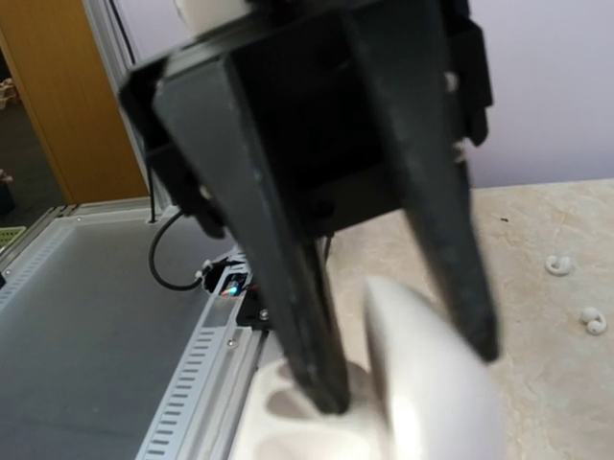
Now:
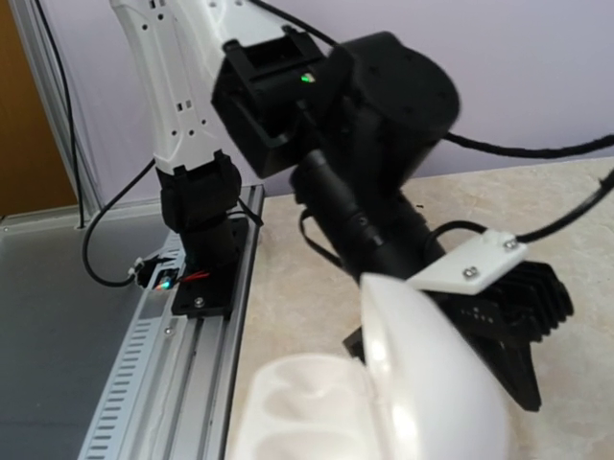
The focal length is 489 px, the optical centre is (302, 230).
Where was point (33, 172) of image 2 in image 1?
[111, 156]
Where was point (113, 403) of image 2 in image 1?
[170, 417]
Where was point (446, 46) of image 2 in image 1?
[539, 45]
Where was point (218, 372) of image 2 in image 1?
hidden
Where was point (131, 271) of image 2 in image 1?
[199, 274]
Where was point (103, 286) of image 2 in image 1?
[167, 289]
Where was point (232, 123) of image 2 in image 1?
moved
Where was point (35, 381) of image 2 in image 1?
[94, 385]
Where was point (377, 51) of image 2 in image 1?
moved
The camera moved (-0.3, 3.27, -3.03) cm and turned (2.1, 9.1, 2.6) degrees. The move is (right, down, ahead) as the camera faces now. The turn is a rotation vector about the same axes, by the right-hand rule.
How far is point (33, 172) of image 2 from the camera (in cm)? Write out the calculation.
Same point in image 1: (111, 156)
Lens distortion: too large to triangulate
Depth by eye ≈ 140.3 cm
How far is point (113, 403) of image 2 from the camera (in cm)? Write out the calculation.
Same point in image 1: (170, 417)
Lens distortion: too large to triangulate
Depth by eye ≈ 43.3 cm
